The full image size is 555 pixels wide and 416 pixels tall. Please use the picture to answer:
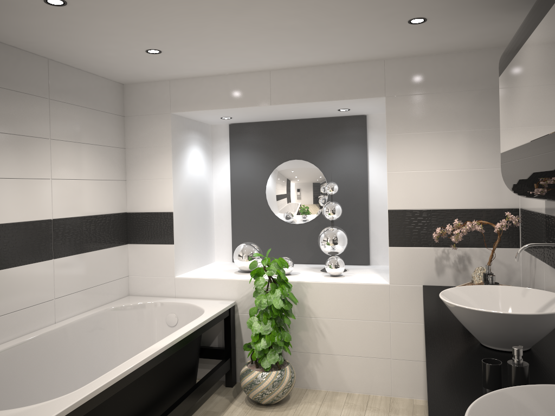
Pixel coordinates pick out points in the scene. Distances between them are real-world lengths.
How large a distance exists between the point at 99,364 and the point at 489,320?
9.33ft

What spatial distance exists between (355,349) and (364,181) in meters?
1.53

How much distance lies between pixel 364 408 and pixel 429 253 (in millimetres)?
1201

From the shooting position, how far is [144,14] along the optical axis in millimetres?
2563

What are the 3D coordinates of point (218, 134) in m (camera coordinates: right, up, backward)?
(-0.60, 0.59, -4.87)

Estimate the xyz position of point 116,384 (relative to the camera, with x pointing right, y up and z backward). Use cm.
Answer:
(-80, -96, -239)

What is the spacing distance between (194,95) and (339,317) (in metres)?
2.15

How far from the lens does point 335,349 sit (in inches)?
146

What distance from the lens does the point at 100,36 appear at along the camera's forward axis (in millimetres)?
2910

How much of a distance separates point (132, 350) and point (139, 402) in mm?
1170

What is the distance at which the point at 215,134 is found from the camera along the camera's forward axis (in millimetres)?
4882

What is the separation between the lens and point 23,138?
3122 mm

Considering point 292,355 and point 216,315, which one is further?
point 292,355

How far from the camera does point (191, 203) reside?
14.5 ft

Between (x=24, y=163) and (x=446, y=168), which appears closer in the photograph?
(x=24, y=163)

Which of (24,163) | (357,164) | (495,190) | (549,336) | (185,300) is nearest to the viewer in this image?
(549,336)

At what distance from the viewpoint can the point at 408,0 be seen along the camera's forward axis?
2463 mm

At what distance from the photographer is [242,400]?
360 centimetres

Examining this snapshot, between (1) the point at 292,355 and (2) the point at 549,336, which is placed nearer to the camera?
(2) the point at 549,336

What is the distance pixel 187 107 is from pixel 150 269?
4.68 ft

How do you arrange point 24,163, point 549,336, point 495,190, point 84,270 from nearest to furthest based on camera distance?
point 549,336
point 24,163
point 495,190
point 84,270

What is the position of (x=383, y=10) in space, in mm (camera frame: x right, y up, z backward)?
(572, 981, -2592)

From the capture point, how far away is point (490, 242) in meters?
3.39
